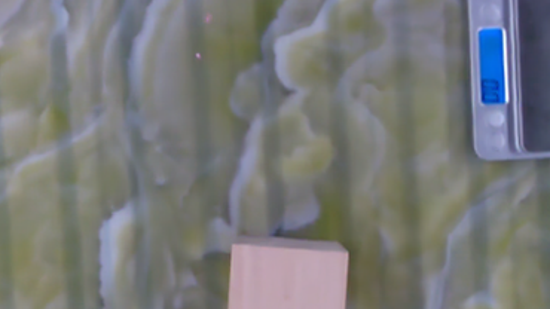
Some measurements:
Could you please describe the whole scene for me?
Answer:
The photo looks down on a surface with a blurry, marbled pattern in green, grey and white. A pale, wooden-looking block is at the bottom edge, and part of a silvery-grey device with a blue display is at the upper right. Both objects are cut off by the edge of the photo.
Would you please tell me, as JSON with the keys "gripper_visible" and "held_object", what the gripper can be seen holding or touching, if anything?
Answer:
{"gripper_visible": false, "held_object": null}
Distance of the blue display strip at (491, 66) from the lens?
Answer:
The estimated depth of the blue display strip at (491, 66) from the camera is 38.7 centimetres.
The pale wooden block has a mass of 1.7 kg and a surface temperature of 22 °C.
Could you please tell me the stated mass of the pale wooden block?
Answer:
1.7 kg
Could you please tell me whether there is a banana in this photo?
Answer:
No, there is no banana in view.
